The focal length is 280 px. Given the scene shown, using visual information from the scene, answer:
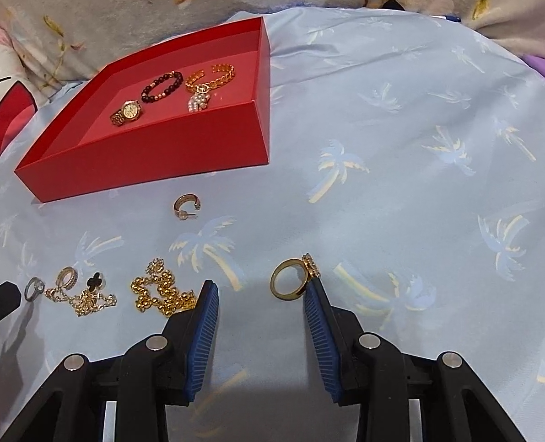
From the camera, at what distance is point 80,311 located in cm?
13.7

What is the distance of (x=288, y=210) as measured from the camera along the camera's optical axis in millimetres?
162

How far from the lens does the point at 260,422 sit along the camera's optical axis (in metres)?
0.09

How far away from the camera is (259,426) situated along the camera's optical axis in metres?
0.09

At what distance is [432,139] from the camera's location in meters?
0.18

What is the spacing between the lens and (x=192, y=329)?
8.3 centimetres

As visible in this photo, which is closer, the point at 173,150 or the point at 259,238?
the point at 259,238

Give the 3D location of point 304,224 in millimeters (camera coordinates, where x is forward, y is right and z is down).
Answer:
(154, 17, 2)

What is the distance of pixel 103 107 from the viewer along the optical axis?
32.1cm

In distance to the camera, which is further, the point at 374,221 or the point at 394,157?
the point at 394,157

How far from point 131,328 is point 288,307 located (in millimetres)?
83

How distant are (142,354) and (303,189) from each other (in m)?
0.13

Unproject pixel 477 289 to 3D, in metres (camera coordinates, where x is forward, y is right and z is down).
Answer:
(0.111, 0.102, 0.034)

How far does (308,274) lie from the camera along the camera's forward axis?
0.437 feet

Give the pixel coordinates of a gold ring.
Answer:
[293,281]

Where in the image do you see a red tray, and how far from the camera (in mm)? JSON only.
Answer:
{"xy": [150, 163], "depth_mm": 186}

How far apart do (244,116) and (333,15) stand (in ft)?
1.07

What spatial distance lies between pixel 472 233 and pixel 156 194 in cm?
20.6

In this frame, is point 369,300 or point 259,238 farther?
point 259,238
